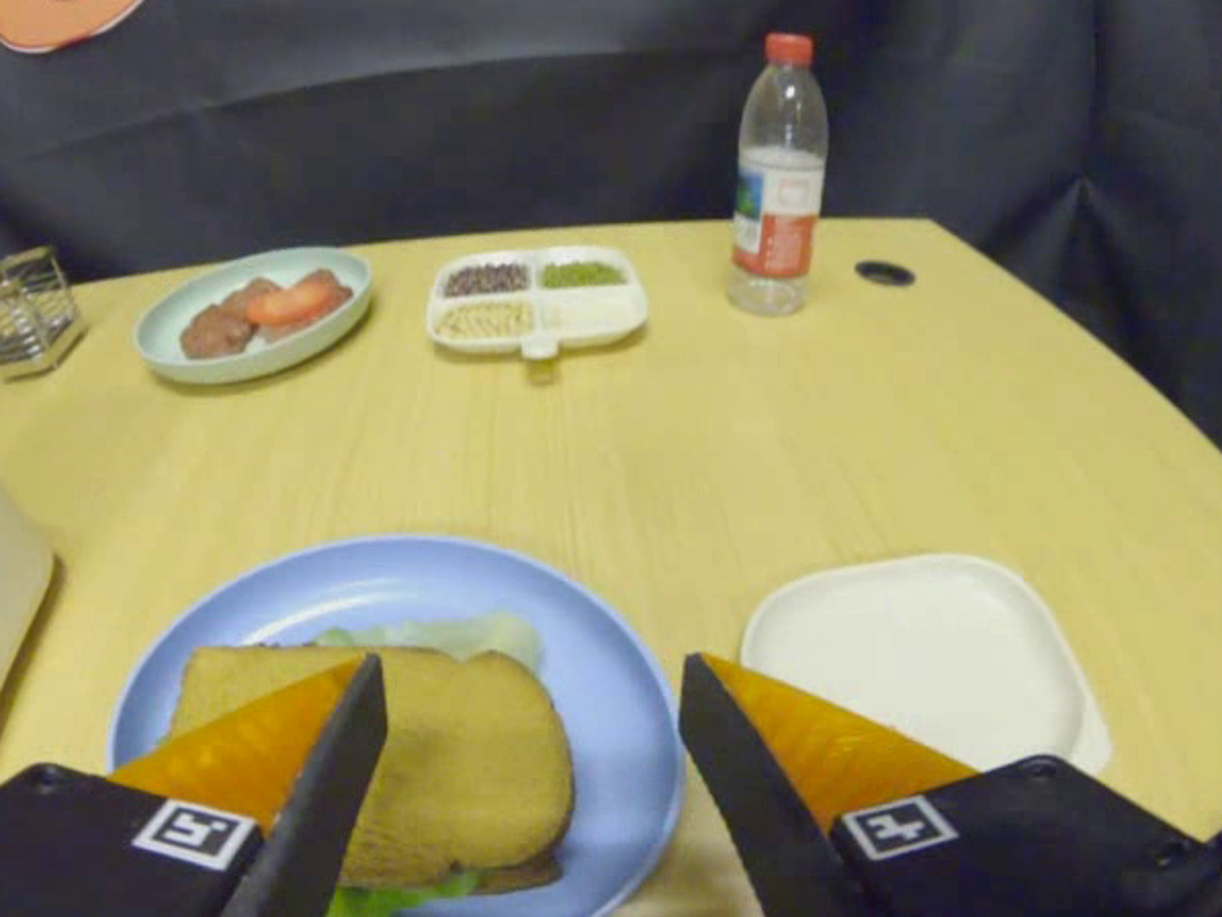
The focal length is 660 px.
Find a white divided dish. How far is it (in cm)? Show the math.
Pixel: (537, 299)
Edges: (427, 312), (646, 298)
Size in pixels = √((646 − 427)² + (312 − 298)²) = 219 px
True size ≈ 16.3 cm
Depth = focal length × true size ÷ size in pixels = 660 × 16.3 ÷ 219 = 49.1 cm
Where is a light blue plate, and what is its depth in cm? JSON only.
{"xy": [615, 699], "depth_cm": 20.3}
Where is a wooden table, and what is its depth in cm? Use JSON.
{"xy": [656, 451], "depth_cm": 35.5}
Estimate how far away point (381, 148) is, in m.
0.70
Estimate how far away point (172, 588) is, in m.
0.27
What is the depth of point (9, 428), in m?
0.40
